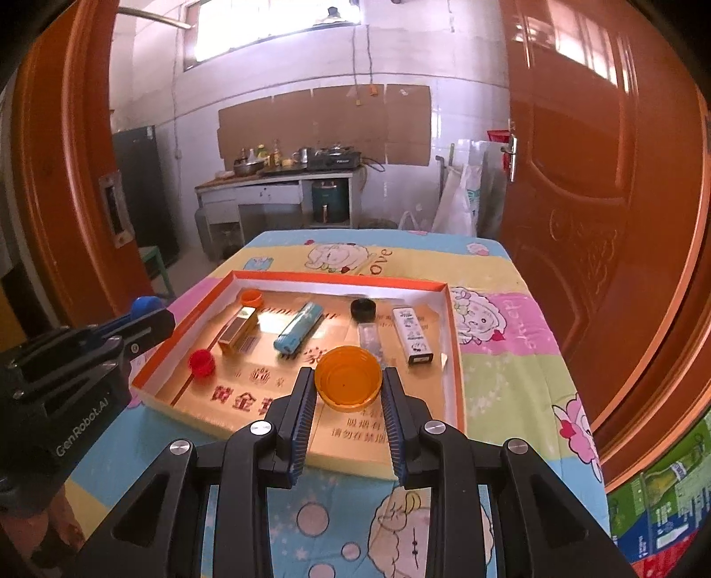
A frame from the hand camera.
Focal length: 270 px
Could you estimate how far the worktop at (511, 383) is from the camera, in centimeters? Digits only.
23.0

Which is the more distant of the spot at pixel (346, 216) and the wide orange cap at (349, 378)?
spot at pixel (346, 216)

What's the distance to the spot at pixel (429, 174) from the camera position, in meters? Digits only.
1.854

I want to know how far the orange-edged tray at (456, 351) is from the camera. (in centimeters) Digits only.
23.3

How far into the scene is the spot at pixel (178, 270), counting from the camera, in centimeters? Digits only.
221.0

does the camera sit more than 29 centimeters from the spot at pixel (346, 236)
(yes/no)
Yes.

